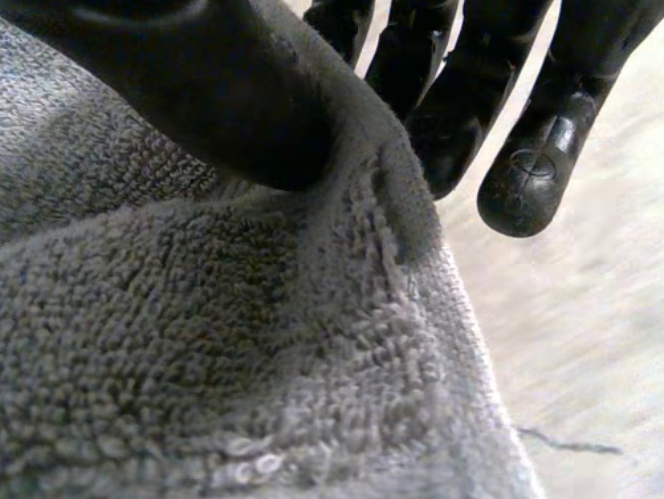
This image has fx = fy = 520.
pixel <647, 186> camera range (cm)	49.2
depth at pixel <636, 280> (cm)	48.6
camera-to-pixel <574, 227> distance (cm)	50.4
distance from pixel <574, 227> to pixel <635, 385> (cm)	15.9
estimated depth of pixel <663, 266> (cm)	48.2
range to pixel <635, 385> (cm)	47.7
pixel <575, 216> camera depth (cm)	50.5
